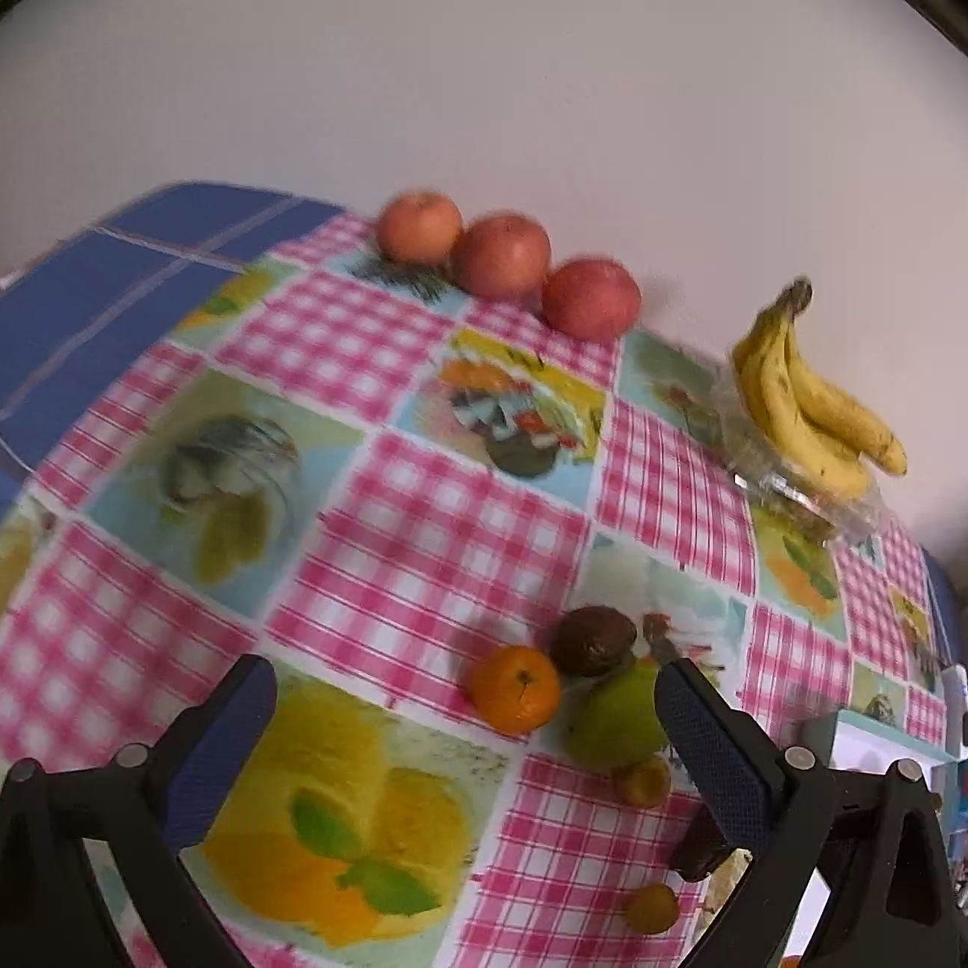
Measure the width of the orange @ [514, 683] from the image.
about 35 mm
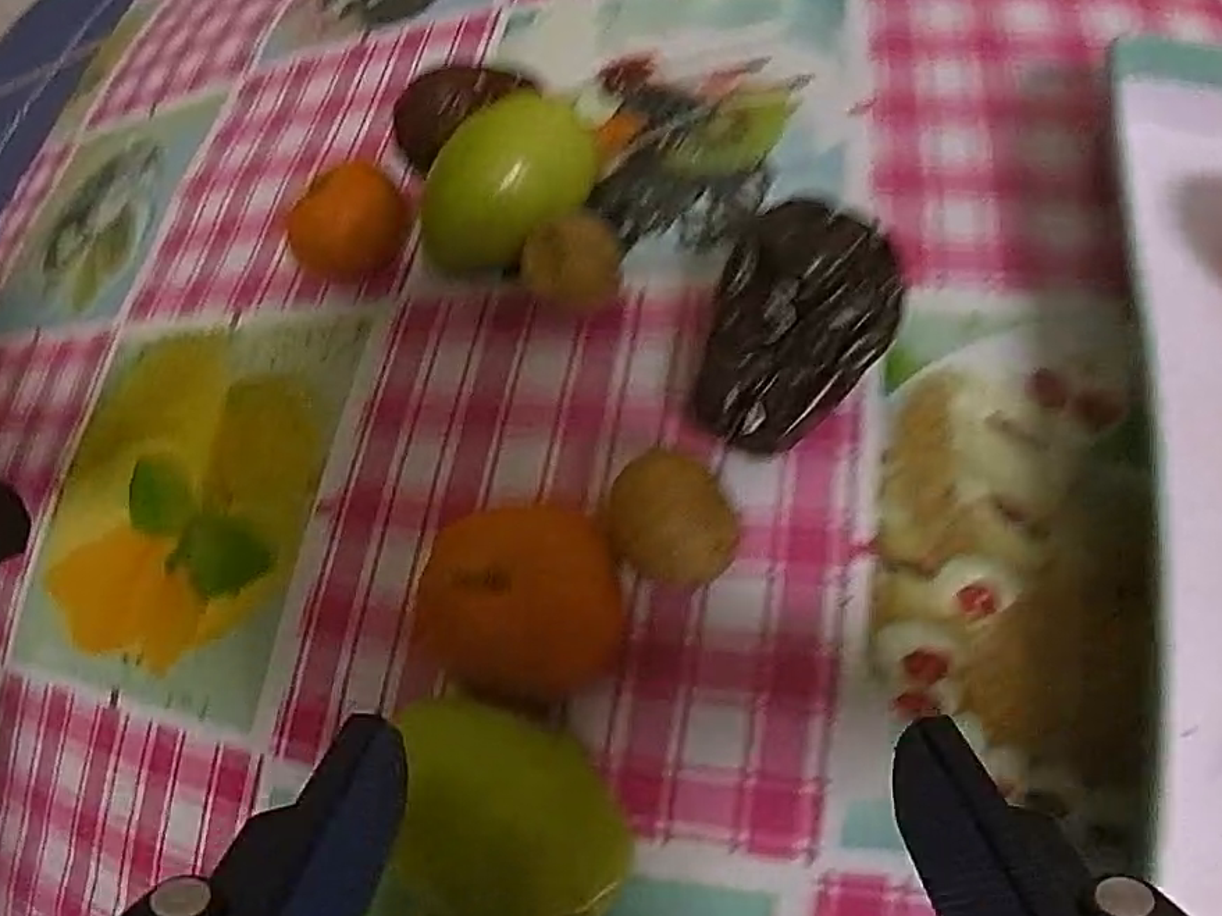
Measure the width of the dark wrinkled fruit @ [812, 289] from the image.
about 34 mm
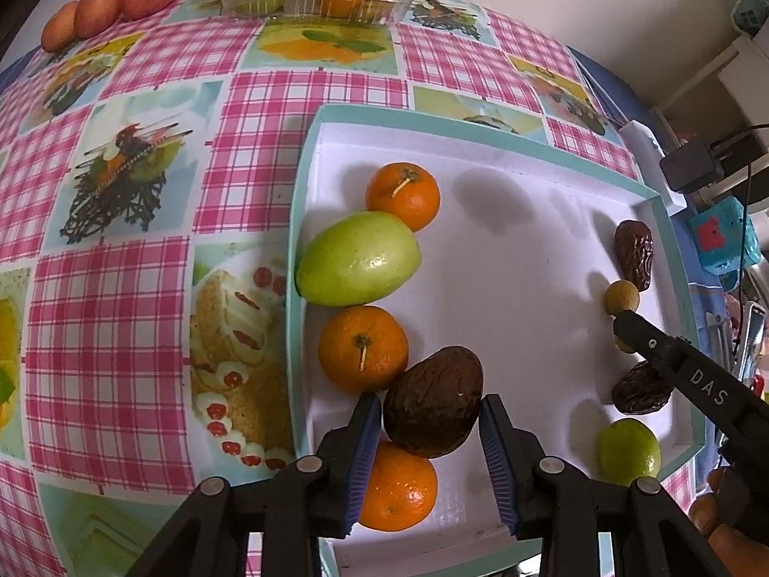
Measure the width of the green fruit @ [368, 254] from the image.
about 35 mm
